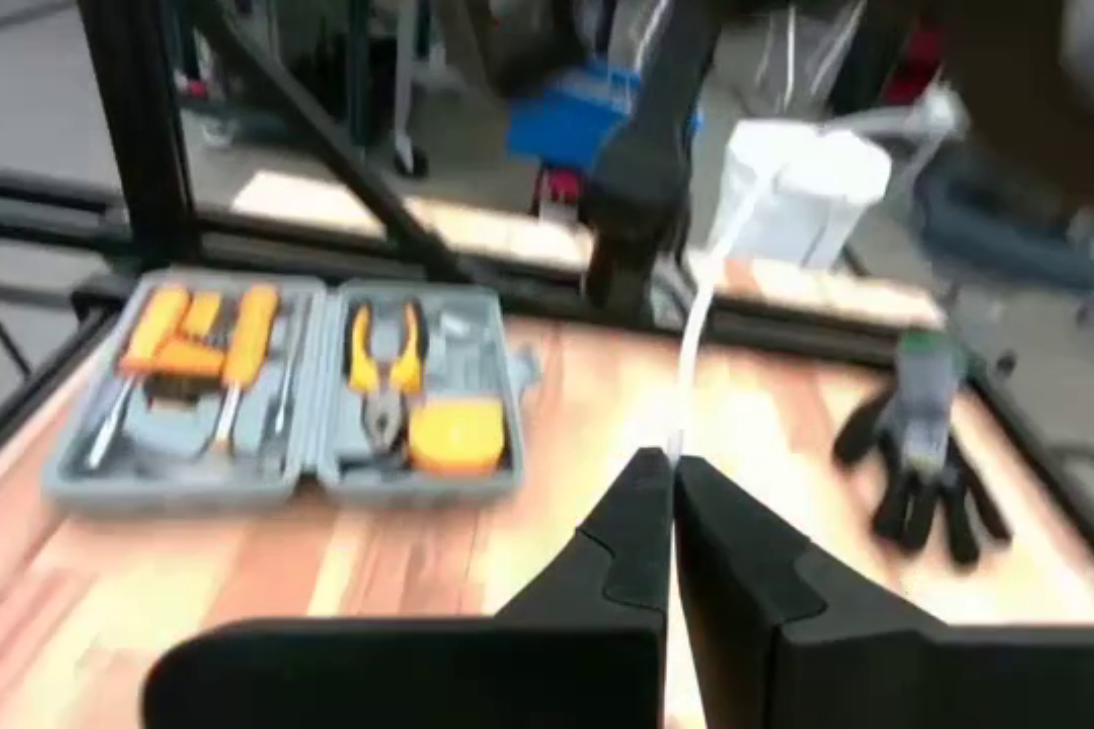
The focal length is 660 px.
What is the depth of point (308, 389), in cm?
40.8
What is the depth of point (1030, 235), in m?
1.838
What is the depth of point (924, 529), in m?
0.452
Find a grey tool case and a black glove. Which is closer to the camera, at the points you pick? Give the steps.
Grey tool case: at (165, 474), depth ≈ 34.5 cm
Black glove: at (920, 489), depth ≈ 47.5 cm
Depths: 34.5 < 47.5
Closer to the camera: grey tool case
